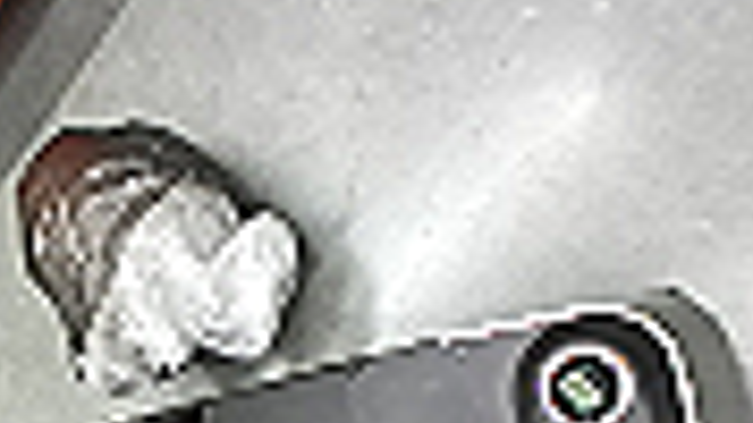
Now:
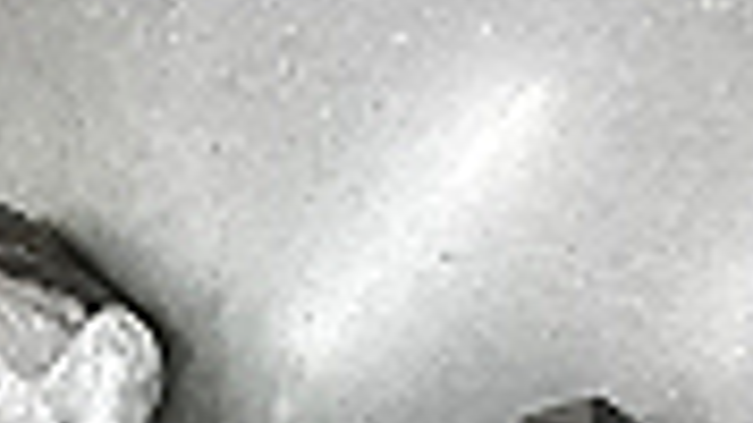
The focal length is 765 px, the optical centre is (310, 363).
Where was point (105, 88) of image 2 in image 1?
[260, 38]
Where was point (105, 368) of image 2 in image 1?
[261, 258]
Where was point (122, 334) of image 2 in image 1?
[275, 234]
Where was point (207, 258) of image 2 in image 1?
[340, 183]
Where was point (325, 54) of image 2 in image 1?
[462, 20]
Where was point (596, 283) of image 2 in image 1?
[674, 209]
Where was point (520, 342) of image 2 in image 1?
[607, 257]
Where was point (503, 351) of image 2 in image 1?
[592, 263]
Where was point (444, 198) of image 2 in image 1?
[553, 140]
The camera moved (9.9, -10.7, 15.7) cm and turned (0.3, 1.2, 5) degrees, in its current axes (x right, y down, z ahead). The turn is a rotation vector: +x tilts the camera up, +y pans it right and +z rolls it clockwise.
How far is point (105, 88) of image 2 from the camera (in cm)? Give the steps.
Same point in image 1: (260, 38)
Lens distortion: small
Corrected for the turn = (260, 38) rotated by (-0.3, -1.2, -5) degrees = (216, 48)
Disparity in x = 216 − 105 = 111 px
Pixels from centre = 216 − 310 = -94 px
Depth = (focal length × move right − pixels from centre × move ahead) ÷ disparity = (765 × 9.9 − (-94) × 15.7) ÷ 111 = (7573.5 − (-1475.8)) ÷ 111 = 9049.3 ÷ 111 = 81.5 cm
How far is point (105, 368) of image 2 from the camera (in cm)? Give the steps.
Same point in image 1: (261, 258)
Lens distortion: small
Corrected for the turn = (261, 258) rotated by (-0.3, -1.2, -5) degrees = (236, 267)
Disparity in x = 236 − 105 = 131 px
Pixels from centre = 236 − 310 = -74 px
Depth = (focal length × move right − pixels from centre × move ahead) ÷ disparity = (765 × 9.9 − (-74) × 15.7) ÷ 131 = (7573.5 − (-1161.8)) ÷ 131 = 8735.3 ÷ 131 = 66.7 cm
